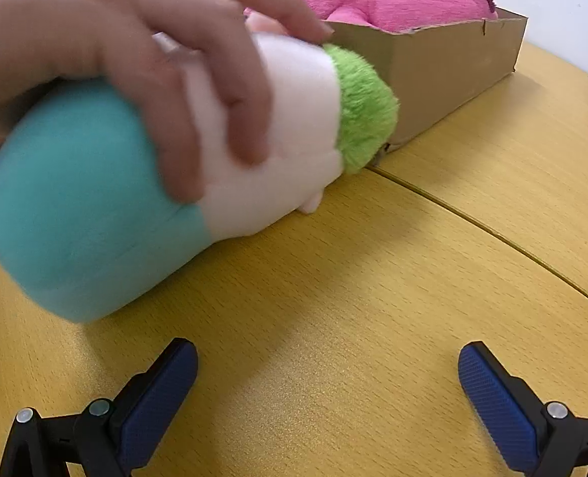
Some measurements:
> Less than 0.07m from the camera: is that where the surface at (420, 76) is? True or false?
false
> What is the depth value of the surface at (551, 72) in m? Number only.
0.340
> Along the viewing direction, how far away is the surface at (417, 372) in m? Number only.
0.099
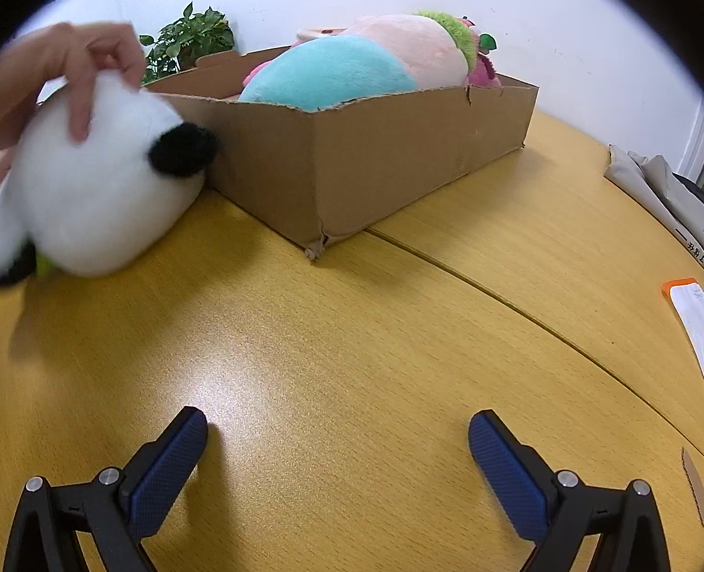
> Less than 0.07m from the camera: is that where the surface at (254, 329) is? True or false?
false
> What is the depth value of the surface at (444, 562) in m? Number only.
0.069
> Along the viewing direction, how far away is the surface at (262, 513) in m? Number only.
0.080
